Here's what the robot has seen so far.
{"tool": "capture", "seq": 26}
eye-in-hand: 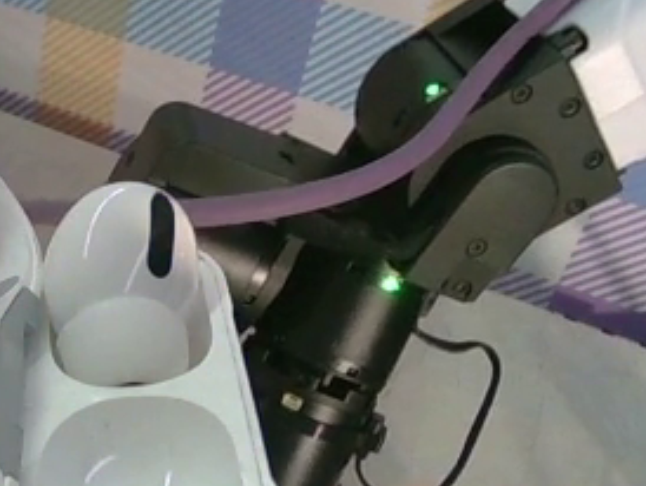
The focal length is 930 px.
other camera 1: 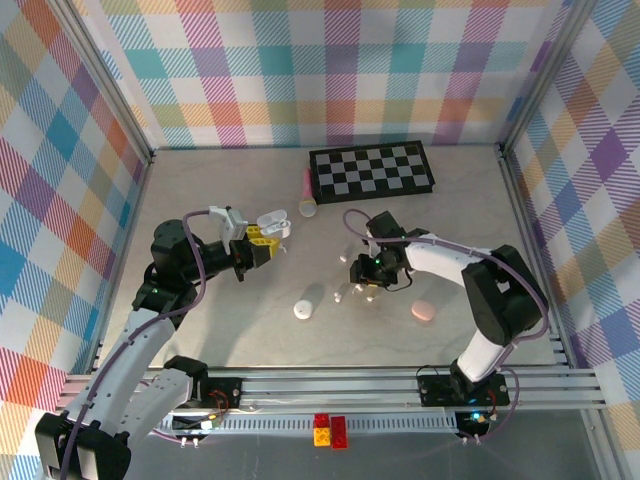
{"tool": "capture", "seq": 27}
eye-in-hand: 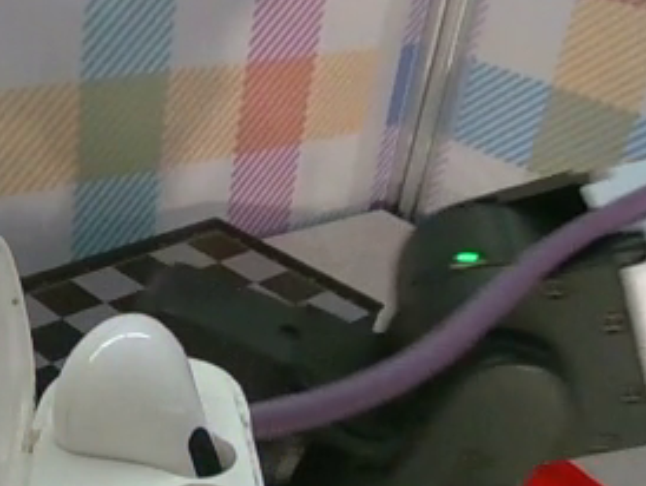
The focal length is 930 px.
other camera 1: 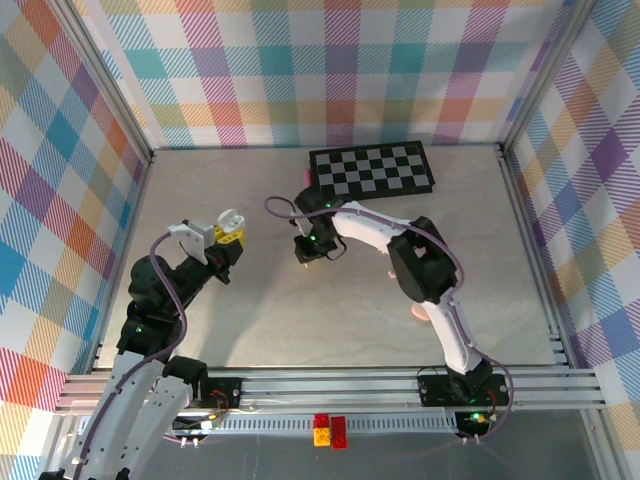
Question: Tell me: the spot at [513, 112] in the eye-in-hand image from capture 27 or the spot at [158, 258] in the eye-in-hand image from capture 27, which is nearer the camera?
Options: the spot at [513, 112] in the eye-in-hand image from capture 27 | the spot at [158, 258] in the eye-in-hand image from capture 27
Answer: the spot at [158, 258] in the eye-in-hand image from capture 27

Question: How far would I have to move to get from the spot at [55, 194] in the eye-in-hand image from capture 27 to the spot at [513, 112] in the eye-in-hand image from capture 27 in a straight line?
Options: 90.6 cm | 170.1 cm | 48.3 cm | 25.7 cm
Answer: 48.3 cm

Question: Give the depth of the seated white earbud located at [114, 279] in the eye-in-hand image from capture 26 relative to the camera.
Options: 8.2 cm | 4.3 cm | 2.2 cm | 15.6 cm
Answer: 8.2 cm

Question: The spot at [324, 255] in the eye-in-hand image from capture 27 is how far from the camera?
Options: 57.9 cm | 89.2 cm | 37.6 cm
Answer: 89.2 cm

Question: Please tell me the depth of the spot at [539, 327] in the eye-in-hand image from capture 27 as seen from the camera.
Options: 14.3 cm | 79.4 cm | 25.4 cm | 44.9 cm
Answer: 25.4 cm

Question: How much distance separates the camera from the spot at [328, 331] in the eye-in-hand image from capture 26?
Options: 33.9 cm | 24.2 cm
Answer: 33.9 cm

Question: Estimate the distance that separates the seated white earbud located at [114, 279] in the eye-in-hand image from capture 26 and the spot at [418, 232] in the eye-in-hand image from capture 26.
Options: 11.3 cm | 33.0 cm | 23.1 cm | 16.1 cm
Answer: 23.1 cm

